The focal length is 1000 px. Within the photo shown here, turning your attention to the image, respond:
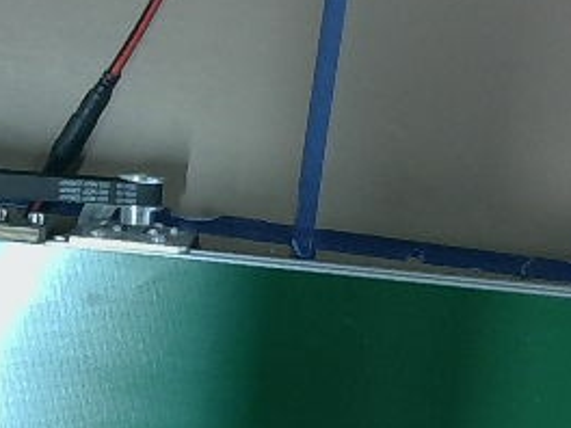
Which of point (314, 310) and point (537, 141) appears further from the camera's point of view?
point (537, 141)

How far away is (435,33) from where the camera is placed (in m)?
0.462

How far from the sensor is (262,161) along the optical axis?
1.528 feet

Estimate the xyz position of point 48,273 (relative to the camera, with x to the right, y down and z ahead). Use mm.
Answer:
(-95, 24, 397)

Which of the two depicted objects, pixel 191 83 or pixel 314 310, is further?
pixel 191 83

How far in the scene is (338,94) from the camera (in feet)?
1.522

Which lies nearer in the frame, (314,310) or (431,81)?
(314,310)

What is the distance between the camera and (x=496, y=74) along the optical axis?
0.466 metres

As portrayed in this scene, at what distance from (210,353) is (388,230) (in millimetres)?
115

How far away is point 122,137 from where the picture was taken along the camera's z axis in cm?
46.2

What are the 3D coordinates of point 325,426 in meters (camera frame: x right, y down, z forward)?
(0.016, 0.087, 0.409)

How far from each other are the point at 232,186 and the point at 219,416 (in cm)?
11.3

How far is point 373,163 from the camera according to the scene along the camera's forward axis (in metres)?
0.468

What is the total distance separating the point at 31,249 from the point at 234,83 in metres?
0.126

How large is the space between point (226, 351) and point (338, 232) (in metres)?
0.095

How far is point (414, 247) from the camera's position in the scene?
0.473 metres

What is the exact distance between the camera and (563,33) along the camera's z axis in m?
0.465

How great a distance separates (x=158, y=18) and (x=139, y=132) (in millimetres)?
53

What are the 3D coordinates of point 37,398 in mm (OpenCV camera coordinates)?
(-101, 75, 403)

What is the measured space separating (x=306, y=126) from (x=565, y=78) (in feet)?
0.396

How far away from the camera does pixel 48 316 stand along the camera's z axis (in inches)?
15.72
